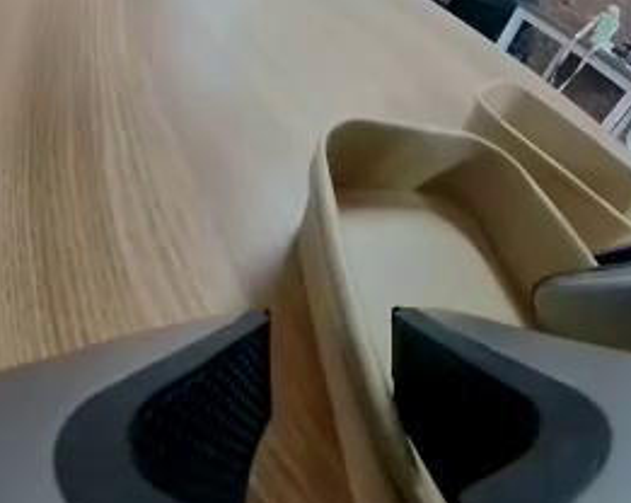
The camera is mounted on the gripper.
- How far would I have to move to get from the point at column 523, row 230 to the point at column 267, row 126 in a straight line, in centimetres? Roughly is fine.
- The actual distance between the point at column 523, row 230 and the point at column 267, row 126 is close to 15 centimetres.
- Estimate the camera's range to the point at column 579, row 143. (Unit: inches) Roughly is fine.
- Seen from the camera, the point at column 579, row 143 lies at a depth of 11 inches.
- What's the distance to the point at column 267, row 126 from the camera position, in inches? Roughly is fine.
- The point at column 267, row 126 lies at roughly 8 inches from the camera.
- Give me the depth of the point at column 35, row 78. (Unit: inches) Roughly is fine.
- The distance between the lens and the point at column 35, row 78 is 6 inches.
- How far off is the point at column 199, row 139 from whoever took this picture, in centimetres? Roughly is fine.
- From the lens, the point at column 199, row 139 is about 18 centimetres away.
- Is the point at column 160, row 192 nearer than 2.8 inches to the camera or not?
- no
